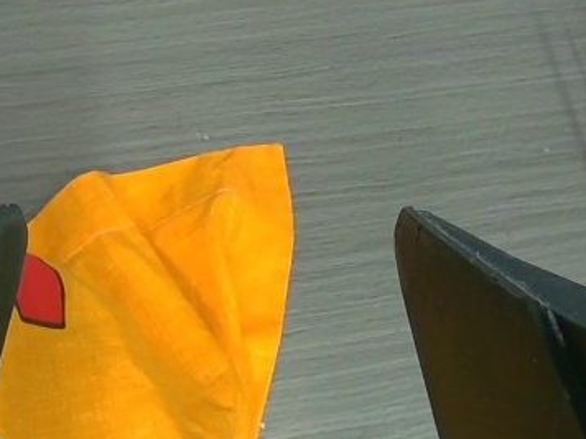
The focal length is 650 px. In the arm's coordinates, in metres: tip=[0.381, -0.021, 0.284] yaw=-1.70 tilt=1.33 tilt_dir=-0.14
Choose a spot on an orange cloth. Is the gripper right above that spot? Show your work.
Orange cloth: at (125, 413)
Going straight down, the gripper lands at: (202, 354)
Offset right in the image ≈ -0.033 m
Offset up in the image ≈ -0.033 m
Image right, in the arm's axes = (cos(yaw), sin(yaw)) = (cos(-1.70), sin(-1.70)) = (-0.129, -0.992)
Image up, in the arm's axes = (-sin(yaw), cos(yaw)) = (0.992, -0.129)
Move = offset right × image right + offset up × image up = -0.033 × (-0.129, -0.992) + (-0.033) × (0.992, -0.129) = (-0.028, 0.037) m
Goal = tip + move = (0.381, -0.021) + (-0.028, 0.037) = (0.353, 0.016) m
Length of the move = √((-0.028)² + 0.037²) = 0.046 m
Lined up (within 0.02 m)? 0.046 ≥ 0.02, so no
